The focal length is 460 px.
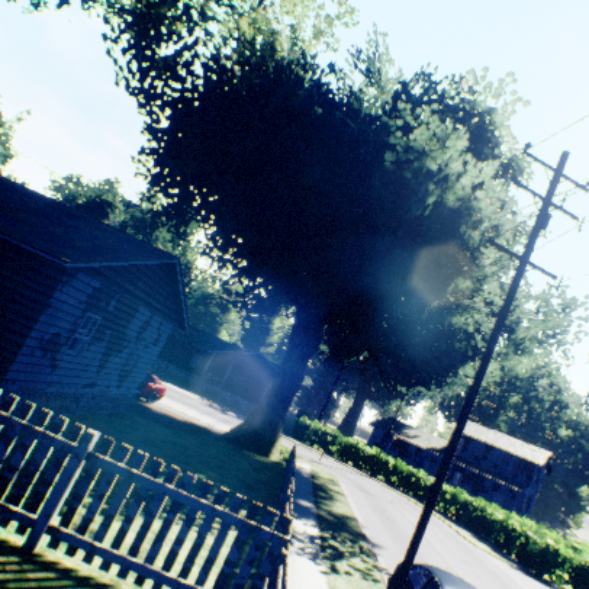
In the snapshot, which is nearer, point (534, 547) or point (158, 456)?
point (158, 456)

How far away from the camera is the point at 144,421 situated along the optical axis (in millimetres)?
21737

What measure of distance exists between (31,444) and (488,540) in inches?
1294

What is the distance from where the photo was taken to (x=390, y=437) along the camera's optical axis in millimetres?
58309

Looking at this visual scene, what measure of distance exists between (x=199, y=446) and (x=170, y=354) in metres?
40.4

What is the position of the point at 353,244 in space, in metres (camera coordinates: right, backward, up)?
(2.87, -21.72, 2.30)

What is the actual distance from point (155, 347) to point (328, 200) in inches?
406

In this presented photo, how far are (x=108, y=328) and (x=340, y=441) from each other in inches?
1265

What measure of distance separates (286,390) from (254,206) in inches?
458

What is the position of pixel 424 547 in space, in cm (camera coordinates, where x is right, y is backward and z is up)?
(592, -1974, -1148)

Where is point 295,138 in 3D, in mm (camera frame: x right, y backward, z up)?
(182, -20402, 6584)

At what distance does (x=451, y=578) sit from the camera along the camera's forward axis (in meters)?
9.29

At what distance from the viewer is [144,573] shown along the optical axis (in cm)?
742

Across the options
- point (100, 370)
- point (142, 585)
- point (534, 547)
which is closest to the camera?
point (142, 585)

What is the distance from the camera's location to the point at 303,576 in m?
10.5

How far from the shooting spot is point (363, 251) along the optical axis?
2215 centimetres

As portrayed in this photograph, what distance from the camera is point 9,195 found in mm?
16499

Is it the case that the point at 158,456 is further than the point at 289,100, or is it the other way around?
the point at 289,100

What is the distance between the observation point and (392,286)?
21518mm

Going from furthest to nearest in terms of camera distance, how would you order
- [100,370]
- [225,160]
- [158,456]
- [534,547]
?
1. [534,547]
2. [225,160]
3. [100,370]
4. [158,456]

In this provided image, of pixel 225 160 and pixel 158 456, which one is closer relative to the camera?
pixel 158 456

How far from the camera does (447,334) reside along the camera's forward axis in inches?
939

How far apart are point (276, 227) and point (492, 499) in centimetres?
4505
